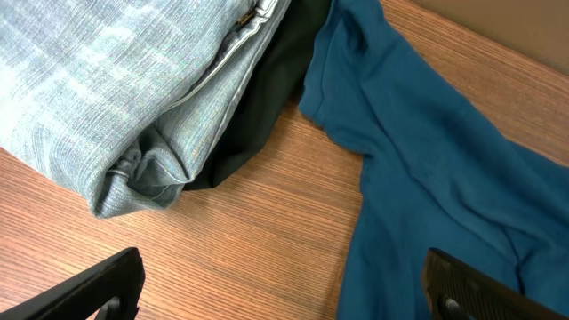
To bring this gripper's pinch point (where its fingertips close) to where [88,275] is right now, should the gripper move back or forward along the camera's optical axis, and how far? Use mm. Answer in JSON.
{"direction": "back", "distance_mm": 23}

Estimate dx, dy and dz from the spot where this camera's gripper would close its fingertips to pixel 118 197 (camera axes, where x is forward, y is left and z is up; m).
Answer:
(0.074, 0.097, 0.012)

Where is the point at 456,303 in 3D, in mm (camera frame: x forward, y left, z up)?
(79, -48, -40)

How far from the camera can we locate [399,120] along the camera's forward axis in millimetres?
285

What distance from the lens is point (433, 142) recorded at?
0.289m

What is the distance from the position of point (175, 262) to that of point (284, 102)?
17.1 cm

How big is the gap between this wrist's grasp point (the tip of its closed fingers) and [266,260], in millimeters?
179

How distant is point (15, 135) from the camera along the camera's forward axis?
18.0 centimetres

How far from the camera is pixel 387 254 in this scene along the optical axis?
0.275 meters

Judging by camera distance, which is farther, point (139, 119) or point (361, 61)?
point (361, 61)

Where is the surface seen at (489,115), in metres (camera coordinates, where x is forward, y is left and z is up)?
(0.309, -0.221, 0.049)

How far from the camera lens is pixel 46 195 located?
249 millimetres

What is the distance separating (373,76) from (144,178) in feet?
0.738

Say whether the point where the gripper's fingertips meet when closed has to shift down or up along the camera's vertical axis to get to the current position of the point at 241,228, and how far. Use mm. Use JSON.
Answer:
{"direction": "down", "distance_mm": 29}

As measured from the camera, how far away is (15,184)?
0.248 m

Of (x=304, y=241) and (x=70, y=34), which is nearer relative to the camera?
(x=70, y=34)

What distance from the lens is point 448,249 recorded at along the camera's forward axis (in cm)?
28.3

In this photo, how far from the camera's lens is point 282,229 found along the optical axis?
0.883 feet

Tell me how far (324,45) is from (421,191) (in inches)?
6.73

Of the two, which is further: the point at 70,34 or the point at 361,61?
the point at 361,61

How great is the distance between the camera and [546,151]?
31.2cm

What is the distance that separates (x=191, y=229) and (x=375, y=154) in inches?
7.40

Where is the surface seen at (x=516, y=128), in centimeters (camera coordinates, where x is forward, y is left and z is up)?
(31.2, -25.4, 3.5)

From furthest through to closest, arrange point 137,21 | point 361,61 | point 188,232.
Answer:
point 361,61 > point 188,232 > point 137,21

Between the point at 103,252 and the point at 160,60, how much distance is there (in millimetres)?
177

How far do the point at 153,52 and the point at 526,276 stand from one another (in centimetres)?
39.0

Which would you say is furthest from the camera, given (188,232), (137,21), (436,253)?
(188,232)
